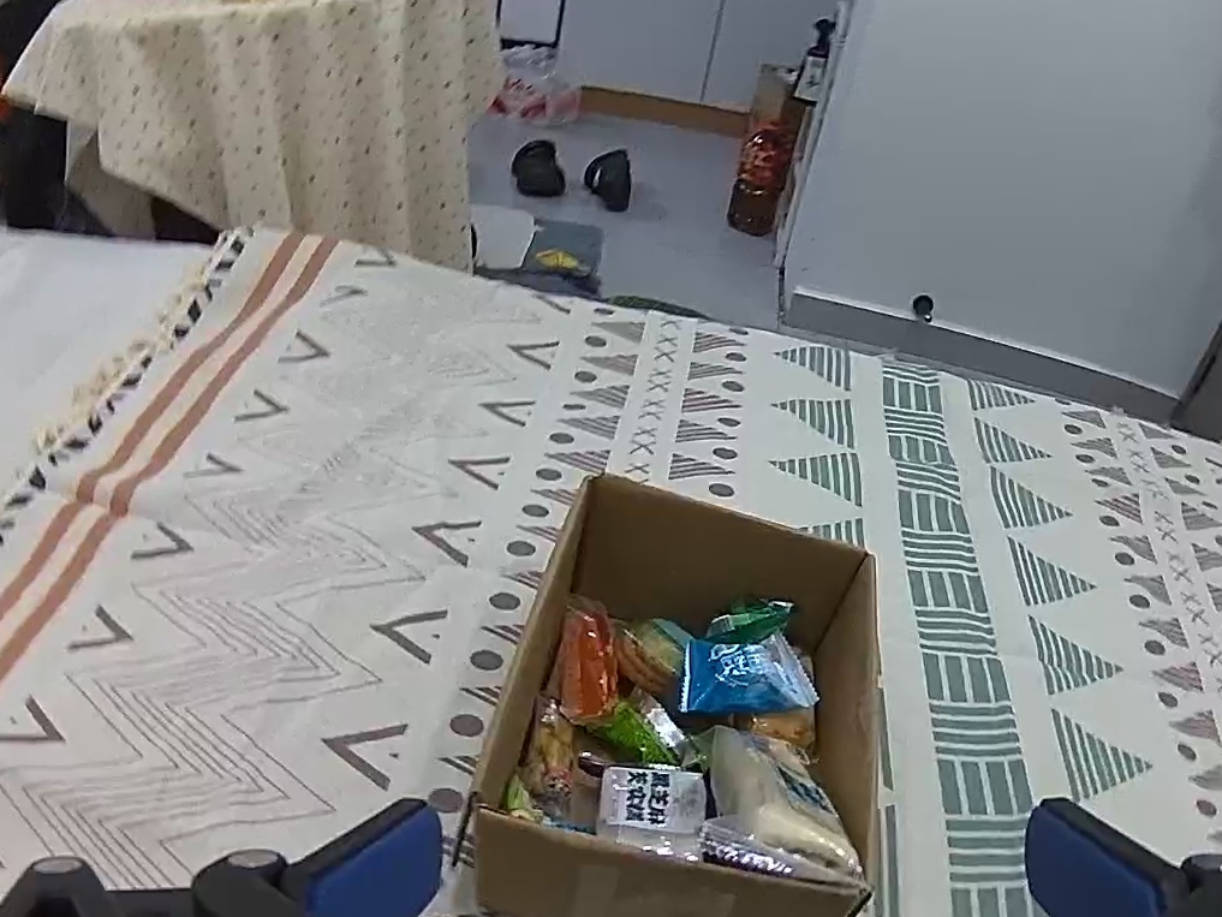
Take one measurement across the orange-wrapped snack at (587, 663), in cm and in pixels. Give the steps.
Real size ≈ 5.9 cm
Endpoints: (584, 724), (591, 600)
Apparent size = √((591 − 584)² + (724 − 600)²) = 124 px
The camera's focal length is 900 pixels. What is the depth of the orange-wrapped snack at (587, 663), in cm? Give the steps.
Depth = focal length × real size / apparent size = 900 × 5.9 / 124 = 42.8 cm
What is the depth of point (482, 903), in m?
0.347
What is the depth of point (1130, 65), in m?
1.324
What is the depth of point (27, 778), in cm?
34.0
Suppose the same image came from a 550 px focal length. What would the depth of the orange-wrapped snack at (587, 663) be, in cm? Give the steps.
Depth = focal length × real size / apparent size = 550 × 5.9 / 124 = 26.2 cm
